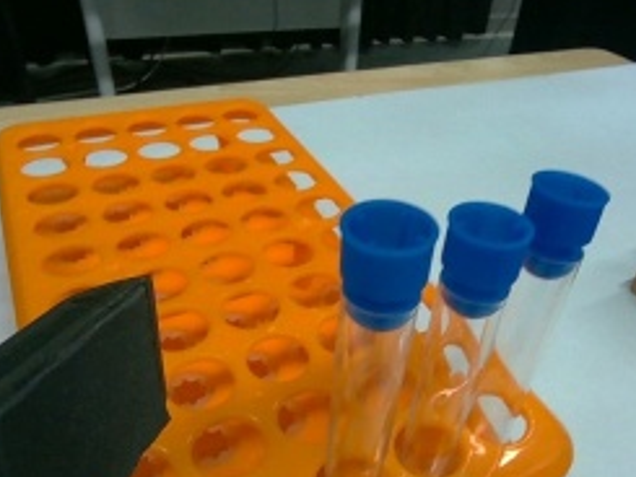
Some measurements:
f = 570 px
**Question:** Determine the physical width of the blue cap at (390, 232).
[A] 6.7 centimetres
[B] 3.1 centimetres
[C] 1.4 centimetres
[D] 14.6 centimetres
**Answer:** C

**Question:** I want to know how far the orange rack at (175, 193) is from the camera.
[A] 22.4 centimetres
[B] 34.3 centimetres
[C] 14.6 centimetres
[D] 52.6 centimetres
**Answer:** A

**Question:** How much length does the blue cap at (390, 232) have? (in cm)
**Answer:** 2.2 centimetres

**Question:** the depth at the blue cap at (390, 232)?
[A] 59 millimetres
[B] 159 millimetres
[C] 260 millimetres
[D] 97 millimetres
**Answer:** D

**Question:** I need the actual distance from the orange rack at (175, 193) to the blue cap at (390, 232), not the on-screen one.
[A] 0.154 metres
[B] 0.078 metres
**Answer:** A

